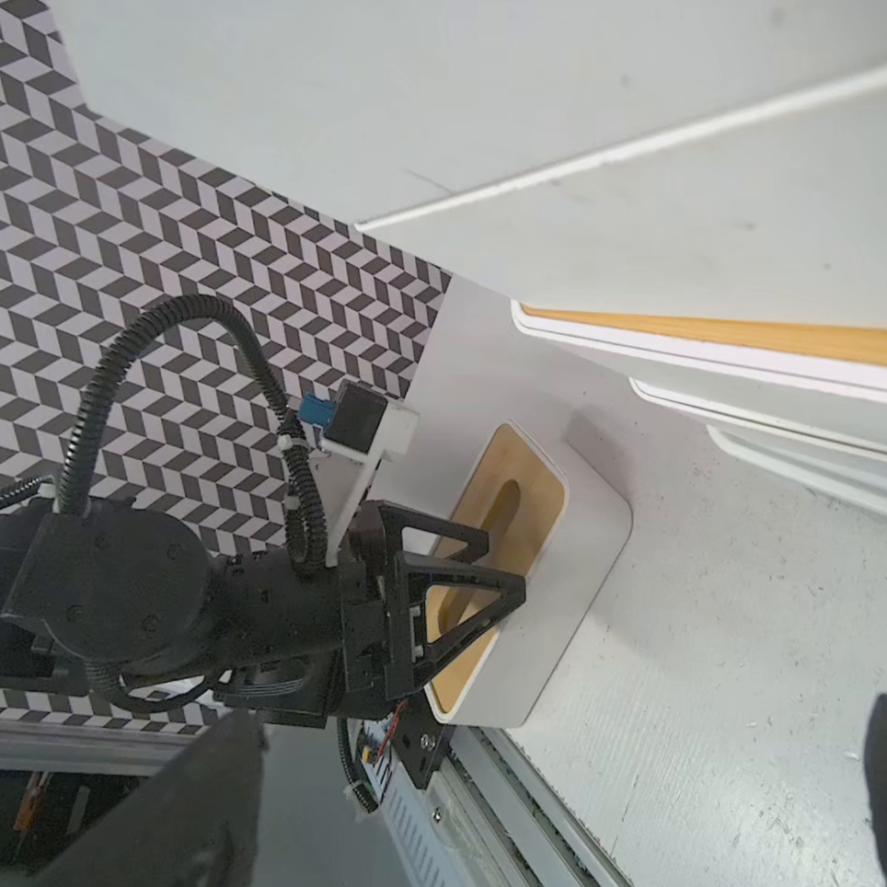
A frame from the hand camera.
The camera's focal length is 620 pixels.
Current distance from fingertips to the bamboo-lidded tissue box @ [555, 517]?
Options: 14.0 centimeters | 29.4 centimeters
29.4 centimeters
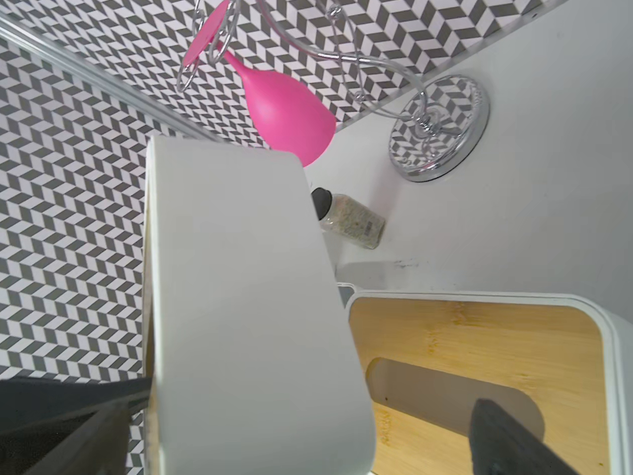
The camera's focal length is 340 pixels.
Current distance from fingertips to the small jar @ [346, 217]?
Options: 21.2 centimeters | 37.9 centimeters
37.9 centimeters
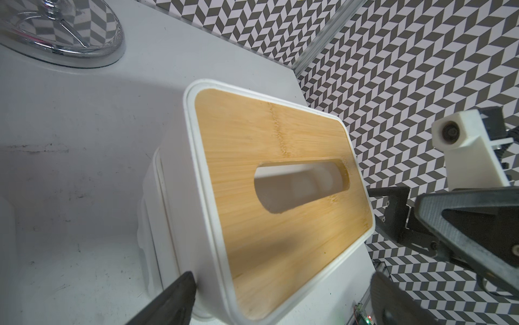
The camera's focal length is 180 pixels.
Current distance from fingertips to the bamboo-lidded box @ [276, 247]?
1.3 centimeters.
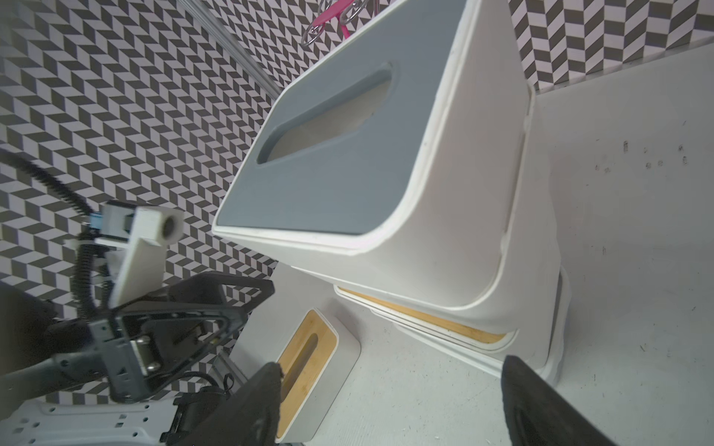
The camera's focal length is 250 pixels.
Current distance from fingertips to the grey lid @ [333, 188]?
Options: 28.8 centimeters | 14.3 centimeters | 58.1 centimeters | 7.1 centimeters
7.1 centimeters
